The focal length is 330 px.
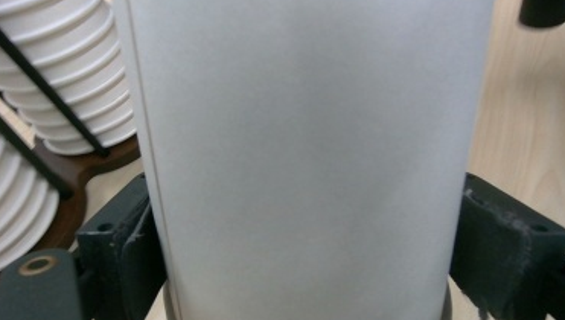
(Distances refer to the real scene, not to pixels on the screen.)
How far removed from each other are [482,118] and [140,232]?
9.94 inches

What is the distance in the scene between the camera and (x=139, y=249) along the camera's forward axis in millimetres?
69

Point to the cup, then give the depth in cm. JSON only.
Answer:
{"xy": [303, 151], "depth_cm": 5.1}

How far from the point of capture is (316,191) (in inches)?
2.11

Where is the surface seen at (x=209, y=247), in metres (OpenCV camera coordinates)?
(-0.014, 0.016, 0.061)

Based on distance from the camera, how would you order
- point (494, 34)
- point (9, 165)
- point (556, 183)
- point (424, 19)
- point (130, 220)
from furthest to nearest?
point (494, 34)
point (556, 183)
point (9, 165)
point (130, 220)
point (424, 19)

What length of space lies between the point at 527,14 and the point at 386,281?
204mm

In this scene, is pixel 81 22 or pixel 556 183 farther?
pixel 556 183

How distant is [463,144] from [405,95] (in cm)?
2.1

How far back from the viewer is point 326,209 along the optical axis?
0.180 feet

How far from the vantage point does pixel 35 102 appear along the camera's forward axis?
0.635 ft

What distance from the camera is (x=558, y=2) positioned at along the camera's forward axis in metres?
0.181

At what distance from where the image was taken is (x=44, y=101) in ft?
0.632

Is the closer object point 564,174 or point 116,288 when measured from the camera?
point 116,288

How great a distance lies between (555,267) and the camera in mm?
65

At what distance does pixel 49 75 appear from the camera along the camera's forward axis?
0.599ft

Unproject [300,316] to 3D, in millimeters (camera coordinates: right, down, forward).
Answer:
(3, 30, 63)

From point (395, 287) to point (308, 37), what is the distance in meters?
0.049
